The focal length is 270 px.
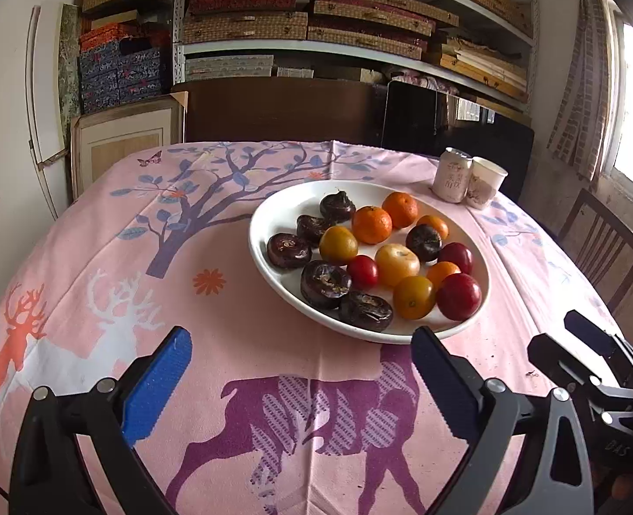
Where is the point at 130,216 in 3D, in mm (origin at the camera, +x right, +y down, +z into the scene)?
(-250, -55, 298)

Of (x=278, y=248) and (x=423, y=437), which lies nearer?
(x=423, y=437)

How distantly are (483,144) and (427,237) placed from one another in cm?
121.0

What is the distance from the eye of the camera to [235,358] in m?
0.183

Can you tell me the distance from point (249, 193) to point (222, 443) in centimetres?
32.1

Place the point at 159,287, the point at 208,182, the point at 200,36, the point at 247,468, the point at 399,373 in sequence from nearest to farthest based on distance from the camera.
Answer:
1. the point at 247,468
2. the point at 399,373
3. the point at 159,287
4. the point at 208,182
5. the point at 200,36

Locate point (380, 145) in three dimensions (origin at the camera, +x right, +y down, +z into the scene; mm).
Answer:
(289, -496, 1102)

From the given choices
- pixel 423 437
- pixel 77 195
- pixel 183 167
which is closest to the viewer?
pixel 423 437

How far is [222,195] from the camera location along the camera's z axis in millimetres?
358

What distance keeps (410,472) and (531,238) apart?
0.428 metres

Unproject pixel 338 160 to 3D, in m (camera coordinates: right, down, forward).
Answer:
(0.045, -0.193, 0.510)

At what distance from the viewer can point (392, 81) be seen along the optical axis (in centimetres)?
90.8

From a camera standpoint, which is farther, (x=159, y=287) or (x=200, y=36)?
(x=200, y=36)

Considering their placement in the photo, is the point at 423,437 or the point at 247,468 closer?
the point at 247,468

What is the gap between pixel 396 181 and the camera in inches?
18.39

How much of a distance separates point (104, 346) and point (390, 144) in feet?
3.890

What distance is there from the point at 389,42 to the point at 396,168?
2.764 ft

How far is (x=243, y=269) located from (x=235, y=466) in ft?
0.575

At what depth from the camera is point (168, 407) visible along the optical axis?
0.142m

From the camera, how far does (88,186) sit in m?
0.918

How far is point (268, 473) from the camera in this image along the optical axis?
0.399ft

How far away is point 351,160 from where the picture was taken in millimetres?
518

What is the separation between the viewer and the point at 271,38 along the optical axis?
820 mm
